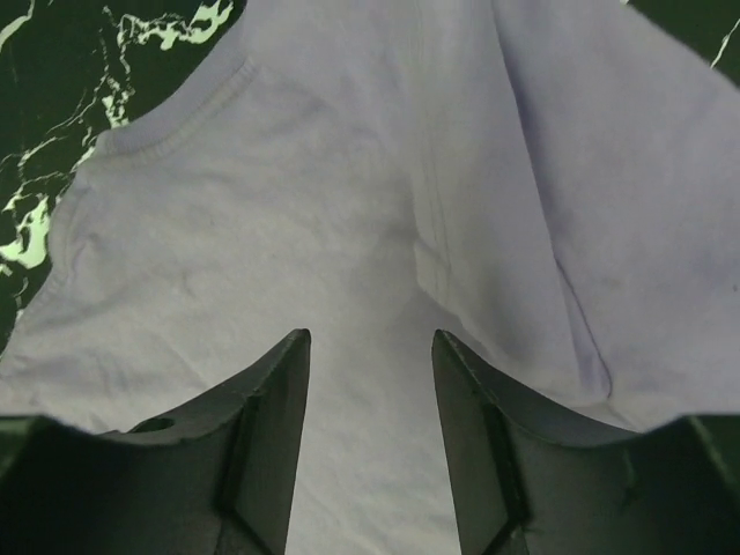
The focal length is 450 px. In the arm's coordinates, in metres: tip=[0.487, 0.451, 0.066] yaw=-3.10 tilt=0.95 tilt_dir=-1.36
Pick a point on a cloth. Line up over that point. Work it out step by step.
Cloth: pixel (374, 174)
Where the gripper would land: (395, 334)
Offset right in the picture: about -0.008 m
Offset up in the picture: about 0.069 m
Picture right, in the arm's axes = (cos(yaw), sin(yaw)) = (cos(-3.10), sin(-3.10)) = (-0.999, -0.042)
Picture up, in the arm's axes = (-sin(yaw), cos(yaw)) = (0.042, -0.999)
Move = offset right * picture right + offset up * picture up = -0.008 * (-0.999, -0.042) + 0.069 * (0.042, -0.999) = (0.011, -0.069) m
Target = tip + move = (0.487, 0.451) + (0.011, -0.069) = (0.498, 0.382) m
Distance to move = sqrt(0.011^2 + (-0.069)^2) = 0.070 m
Lined up before moving (within 0.02 m)? 0.070 >= 0.02, so no
